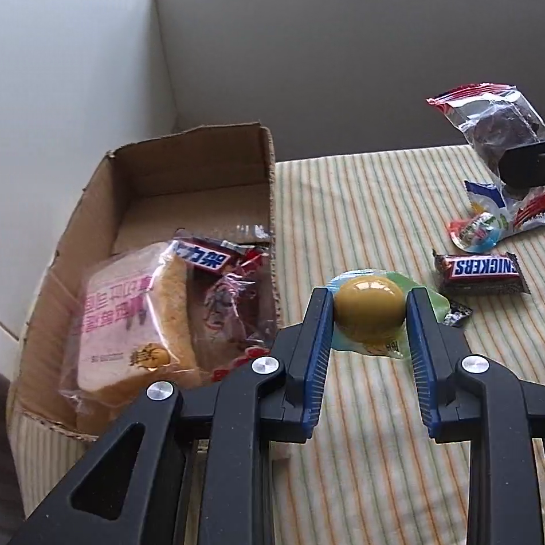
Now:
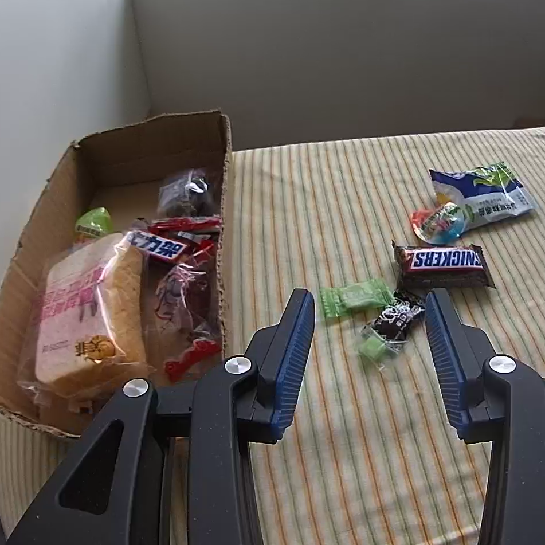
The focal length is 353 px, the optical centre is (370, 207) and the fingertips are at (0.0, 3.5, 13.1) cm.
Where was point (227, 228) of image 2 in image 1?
[275, 239]
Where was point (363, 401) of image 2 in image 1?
[409, 403]
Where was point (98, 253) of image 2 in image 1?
[142, 262]
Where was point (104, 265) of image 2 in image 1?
[150, 273]
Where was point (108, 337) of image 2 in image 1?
[162, 345]
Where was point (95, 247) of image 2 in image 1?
[138, 256]
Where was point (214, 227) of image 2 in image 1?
[260, 238]
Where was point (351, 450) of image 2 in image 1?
[399, 451]
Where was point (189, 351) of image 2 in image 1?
[240, 359]
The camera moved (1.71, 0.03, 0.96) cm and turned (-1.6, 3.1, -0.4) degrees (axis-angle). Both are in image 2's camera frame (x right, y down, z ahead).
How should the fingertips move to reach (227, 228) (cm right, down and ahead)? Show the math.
In image 1: (275, 239)
Lens distortion: too large to triangulate
Depth ~ 21.8 cm
Right of the camera ~ -9.3 cm
Down from the camera ~ 1.4 cm
Offset = (right, down, depth) - fingertips = (-9.3, 1.4, 21.8) - (0.0, 3.5, 13.1) = (-9.3, -2.1, 8.7) cm
Between the fingers? no
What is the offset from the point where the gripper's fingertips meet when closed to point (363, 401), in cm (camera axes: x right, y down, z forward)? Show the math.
In image 1: (409, 403)
Lens distortion: too large to triangulate
Depth ~ 18.3 cm
Right of the camera ~ -0.4 cm
Down from the camera ~ 11.3 cm
Offset = (right, down, depth) - fingertips = (-0.4, 11.3, 18.3) - (0.0, 3.5, 13.1) = (-0.4, 7.8, 5.2) cm
Between the fingers? no
